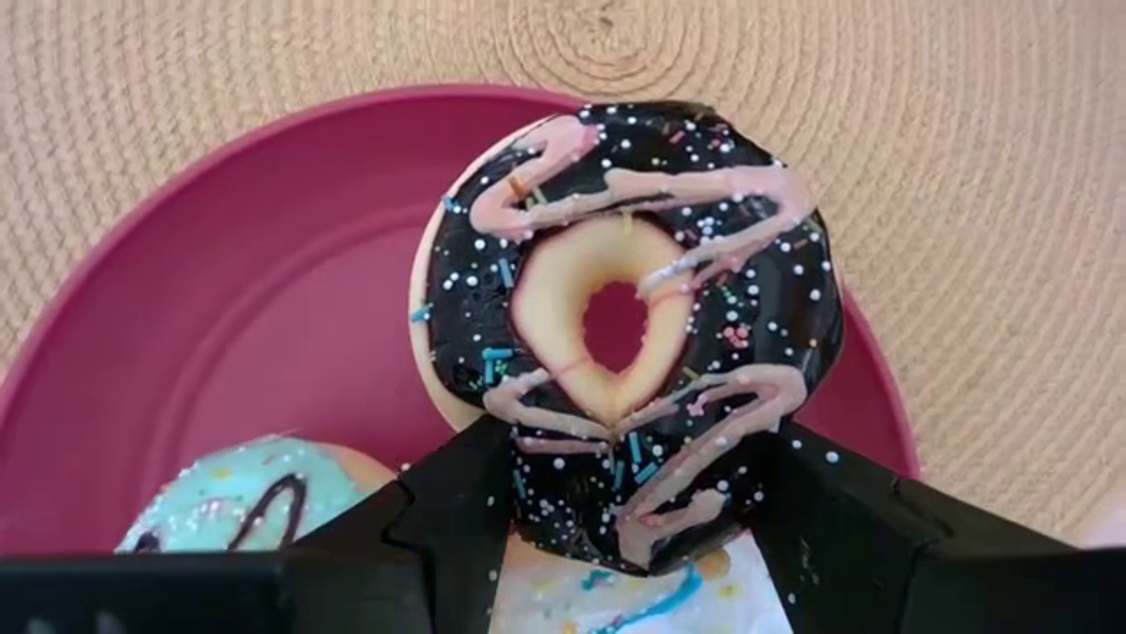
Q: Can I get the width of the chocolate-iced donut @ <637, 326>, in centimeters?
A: about 6.1 cm
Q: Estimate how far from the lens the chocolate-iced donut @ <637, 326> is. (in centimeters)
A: about 9.9 cm
